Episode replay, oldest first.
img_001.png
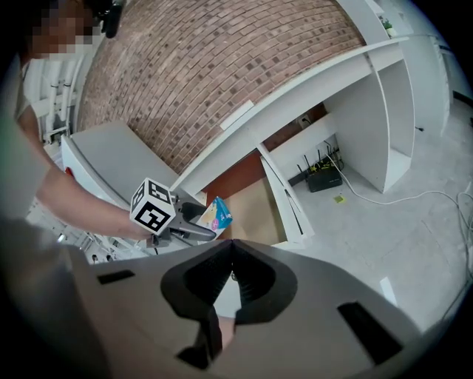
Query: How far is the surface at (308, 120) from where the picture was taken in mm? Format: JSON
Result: {"value_mm": 657}
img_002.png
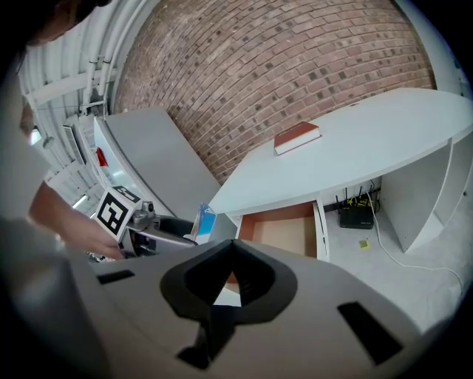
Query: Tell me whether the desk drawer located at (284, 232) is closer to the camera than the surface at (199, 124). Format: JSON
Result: {"value": true}
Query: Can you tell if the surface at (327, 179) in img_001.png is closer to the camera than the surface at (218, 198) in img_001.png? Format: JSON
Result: {"value": false}
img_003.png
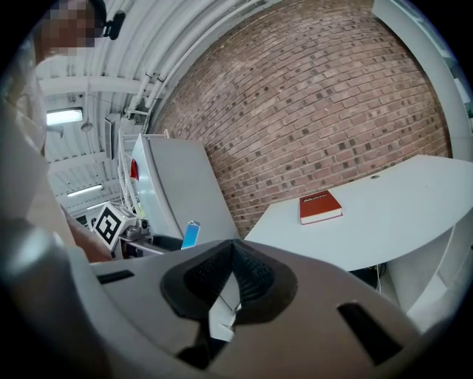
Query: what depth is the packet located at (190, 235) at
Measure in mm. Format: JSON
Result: {"value_mm": 169}
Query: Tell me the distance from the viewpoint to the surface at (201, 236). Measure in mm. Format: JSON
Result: {"value_mm": 708}
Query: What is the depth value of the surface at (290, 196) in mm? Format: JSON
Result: {"value_mm": 774}
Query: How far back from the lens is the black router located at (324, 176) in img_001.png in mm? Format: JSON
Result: {"value_mm": 728}
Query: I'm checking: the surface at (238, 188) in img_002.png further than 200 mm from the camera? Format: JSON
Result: {"value": true}
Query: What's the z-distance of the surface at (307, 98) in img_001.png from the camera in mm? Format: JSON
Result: {"value_mm": 222}
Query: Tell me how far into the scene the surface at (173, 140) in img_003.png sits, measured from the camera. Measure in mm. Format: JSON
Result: {"value_mm": 748}
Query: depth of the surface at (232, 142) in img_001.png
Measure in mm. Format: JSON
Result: {"value_mm": 308}
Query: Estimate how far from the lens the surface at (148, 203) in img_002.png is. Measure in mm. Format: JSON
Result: {"value_mm": 190}
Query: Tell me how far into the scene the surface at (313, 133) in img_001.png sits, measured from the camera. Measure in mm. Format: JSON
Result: {"value_mm": 619}
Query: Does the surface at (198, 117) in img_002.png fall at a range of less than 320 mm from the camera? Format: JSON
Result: {"value": false}
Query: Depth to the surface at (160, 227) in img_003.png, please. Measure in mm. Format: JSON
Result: {"value_mm": 652}
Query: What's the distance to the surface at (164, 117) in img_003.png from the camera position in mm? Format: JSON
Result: {"value_mm": 1373}
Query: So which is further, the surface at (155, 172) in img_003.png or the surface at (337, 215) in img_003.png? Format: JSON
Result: {"value": "surface at (155, 172) in img_003.png"}
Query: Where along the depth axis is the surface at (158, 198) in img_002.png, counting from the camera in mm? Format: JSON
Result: {"value_mm": 563}
